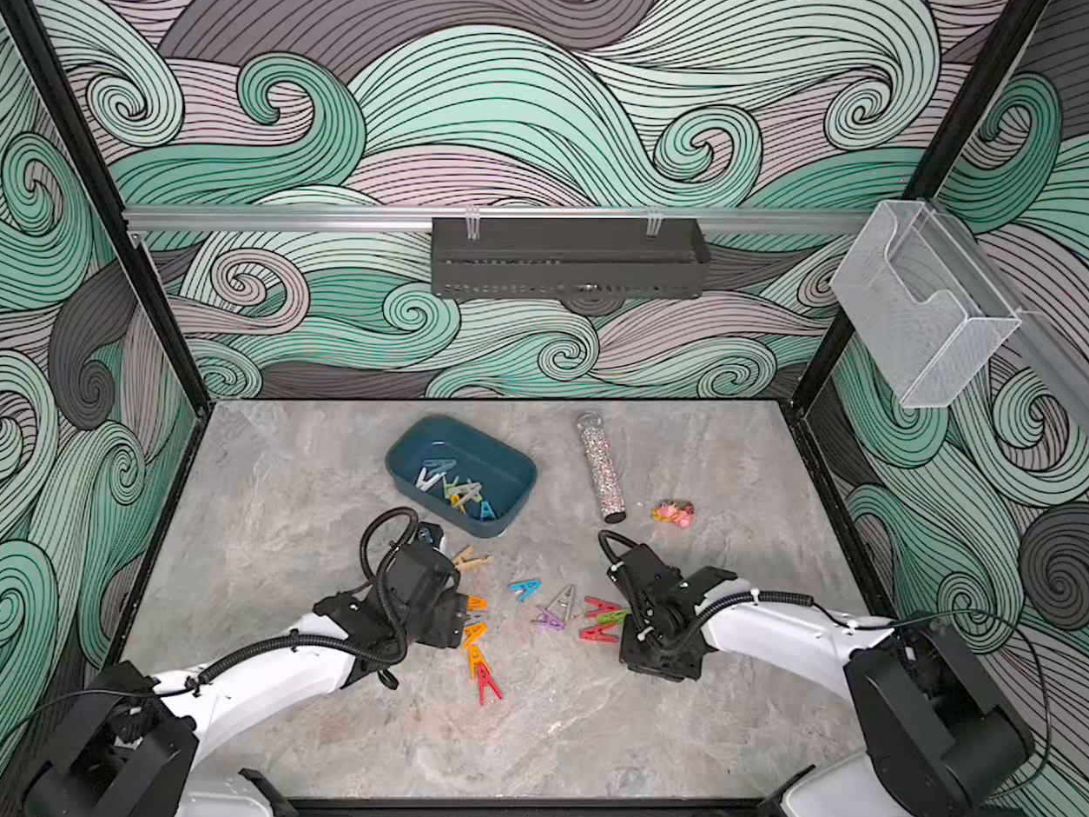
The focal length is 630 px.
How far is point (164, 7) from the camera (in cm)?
77.3
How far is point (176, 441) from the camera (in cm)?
119.7
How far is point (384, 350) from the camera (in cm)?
119.2
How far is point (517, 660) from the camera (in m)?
0.904
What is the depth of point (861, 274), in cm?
100.5
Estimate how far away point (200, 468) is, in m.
1.136
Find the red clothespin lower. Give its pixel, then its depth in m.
(485, 678), 0.878 m
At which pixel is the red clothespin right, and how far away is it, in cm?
(597, 607), 95.2 cm
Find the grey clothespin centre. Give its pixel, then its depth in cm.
(563, 607), 95.0 cm
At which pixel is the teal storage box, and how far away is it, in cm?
(466, 477), 111.1 cm
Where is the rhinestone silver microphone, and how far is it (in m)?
(612, 501), 1.044 m
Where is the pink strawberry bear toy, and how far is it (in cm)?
(671, 510), 103.6 cm
